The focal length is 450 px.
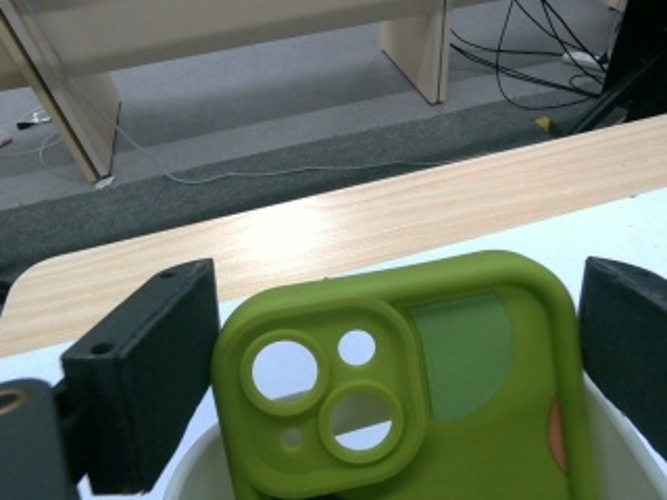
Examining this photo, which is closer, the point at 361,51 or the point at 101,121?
the point at 101,121

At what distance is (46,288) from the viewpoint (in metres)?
0.297

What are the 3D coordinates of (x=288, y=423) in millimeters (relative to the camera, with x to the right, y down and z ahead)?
(-9, 34, 88)

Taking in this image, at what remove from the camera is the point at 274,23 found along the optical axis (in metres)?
1.388

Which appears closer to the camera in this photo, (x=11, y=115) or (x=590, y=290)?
(x=590, y=290)

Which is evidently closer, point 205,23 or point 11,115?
point 205,23

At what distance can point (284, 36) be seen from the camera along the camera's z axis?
1428 millimetres

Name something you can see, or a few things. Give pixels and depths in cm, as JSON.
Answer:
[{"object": "green phone case", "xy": [411, 384], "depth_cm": 8.8}]

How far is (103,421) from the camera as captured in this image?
0.066 meters

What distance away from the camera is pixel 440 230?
305mm

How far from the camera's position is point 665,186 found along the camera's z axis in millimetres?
312

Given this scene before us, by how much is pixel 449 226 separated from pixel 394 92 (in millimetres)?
1554

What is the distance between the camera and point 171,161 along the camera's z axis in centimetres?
156.3

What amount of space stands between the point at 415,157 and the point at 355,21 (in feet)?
1.584

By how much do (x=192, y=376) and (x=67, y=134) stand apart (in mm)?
1533

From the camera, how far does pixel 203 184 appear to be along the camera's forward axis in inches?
57.40

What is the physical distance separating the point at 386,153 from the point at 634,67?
0.733 meters

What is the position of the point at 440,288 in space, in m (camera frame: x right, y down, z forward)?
(0.020, 0.007, 0.084)
